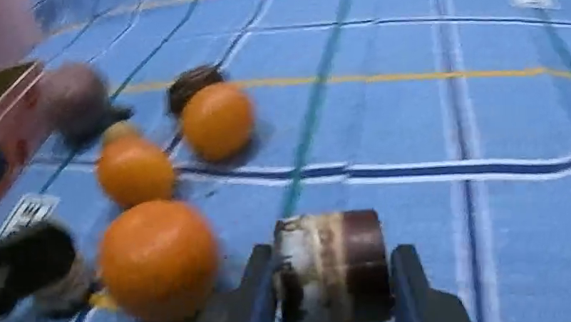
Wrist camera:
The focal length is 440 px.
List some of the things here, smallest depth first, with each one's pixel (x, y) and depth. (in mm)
- orange fruit: [132, 170], 185 mm
- orange fruit: [217, 122], 206 mm
- dark brown round object: [187, 84], 231 mm
- dark brown round object: [75, 101], 235 mm

